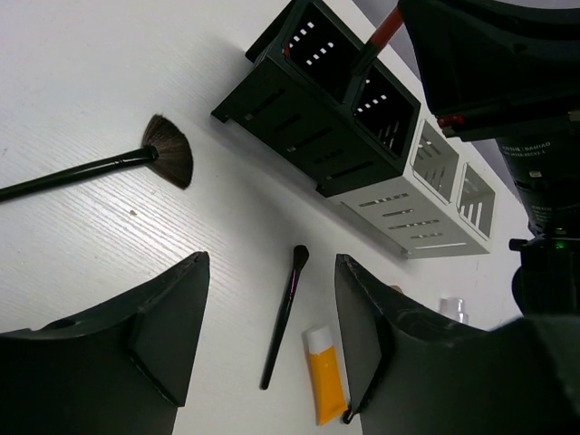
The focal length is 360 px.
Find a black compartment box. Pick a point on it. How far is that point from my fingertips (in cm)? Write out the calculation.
Where the fingertips would meet: at (270, 260), depth ≈ 14.9 cm
Black compartment box: at (343, 127), depth ≈ 34.8 cm
Ahead = object depth - fingertip depth = 34.8 - 14.9 = 19.9 cm
Right of the fingertips ≈ 6.4 cm
Down from the fingertips ≈ -10.8 cm
Distance = sqrt(ahead^2 + right^2 + down^2) = sqrt(19.9^2 + 6.4^2 + (-10.8)^2) = 23.5 cm
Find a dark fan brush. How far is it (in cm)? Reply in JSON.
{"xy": [166, 151], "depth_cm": 37.1}
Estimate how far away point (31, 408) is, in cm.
5.2
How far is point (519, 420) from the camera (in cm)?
3.7
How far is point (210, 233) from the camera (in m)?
0.392
